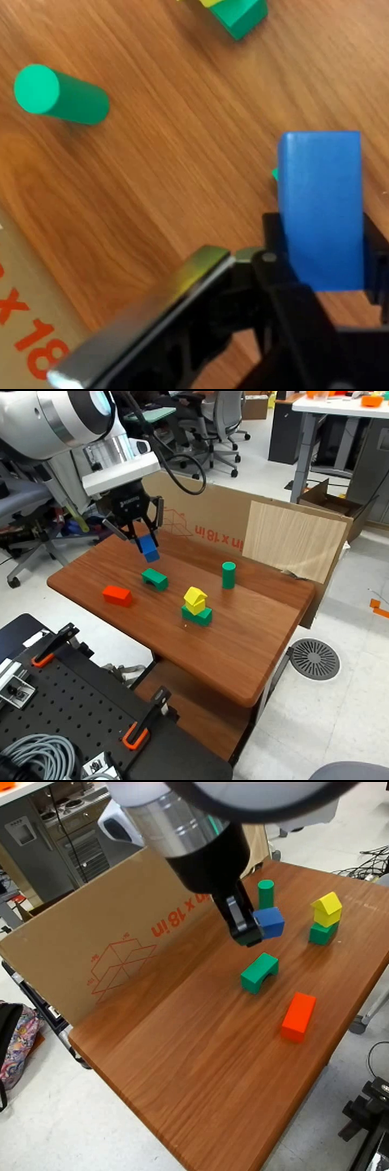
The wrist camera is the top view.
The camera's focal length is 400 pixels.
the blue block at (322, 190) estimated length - 63 millimeters.
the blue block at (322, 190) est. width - 32 millimeters.
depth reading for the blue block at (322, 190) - 155 millimeters.
